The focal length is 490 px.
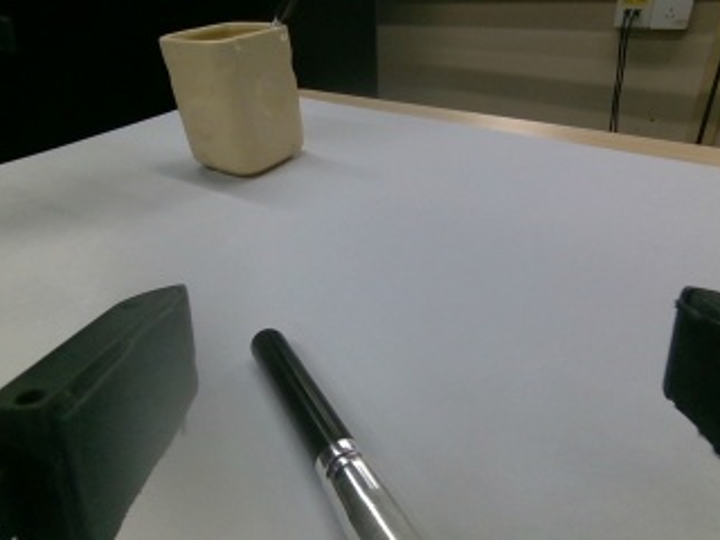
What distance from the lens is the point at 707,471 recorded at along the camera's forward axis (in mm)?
160

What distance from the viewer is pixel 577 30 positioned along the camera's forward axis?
130.6 centimetres

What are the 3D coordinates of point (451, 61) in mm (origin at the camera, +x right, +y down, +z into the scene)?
(300, -682, 1584)

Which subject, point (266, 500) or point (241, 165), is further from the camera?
point (241, 165)

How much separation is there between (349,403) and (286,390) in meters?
0.027

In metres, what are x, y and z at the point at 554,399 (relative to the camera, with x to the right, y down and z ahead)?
(0.079, 0.052, 0.194)

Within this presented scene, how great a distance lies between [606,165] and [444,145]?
0.138m

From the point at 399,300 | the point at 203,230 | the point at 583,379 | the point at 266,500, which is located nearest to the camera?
the point at 266,500

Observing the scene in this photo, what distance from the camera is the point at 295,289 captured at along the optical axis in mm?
278

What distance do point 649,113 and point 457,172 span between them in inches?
47.43

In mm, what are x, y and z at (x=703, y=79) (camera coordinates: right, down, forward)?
(869, -481, 1184)

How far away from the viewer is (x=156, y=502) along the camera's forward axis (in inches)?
6.98

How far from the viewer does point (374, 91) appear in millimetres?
1448

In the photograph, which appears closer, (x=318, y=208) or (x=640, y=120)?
(x=318, y=208)

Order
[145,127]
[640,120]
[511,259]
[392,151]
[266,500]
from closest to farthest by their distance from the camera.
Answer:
1. [266,500]
2. [511,259]
3. [392,151]
4. [145,127]
5. [640,120]

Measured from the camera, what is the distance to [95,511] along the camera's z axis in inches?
2.55

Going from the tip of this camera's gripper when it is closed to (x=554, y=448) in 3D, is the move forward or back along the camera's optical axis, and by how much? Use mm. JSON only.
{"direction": "forward", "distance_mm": 64}

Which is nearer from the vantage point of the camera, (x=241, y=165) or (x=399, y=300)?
(x=399, y=300)

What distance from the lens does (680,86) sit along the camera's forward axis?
122.1 cm

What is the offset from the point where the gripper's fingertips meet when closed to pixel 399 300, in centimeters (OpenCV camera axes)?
(0.7, 1.0, 14.7)

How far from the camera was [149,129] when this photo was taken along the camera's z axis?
57.0cm

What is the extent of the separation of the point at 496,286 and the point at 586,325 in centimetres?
5.0

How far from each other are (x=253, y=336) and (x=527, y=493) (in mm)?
146

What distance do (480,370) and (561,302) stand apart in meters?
0.065

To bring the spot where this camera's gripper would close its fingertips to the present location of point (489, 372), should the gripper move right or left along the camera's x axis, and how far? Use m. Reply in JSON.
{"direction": "right", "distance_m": 0.042}

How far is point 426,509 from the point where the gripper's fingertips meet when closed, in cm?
9.0

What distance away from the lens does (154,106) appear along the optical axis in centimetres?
91.8
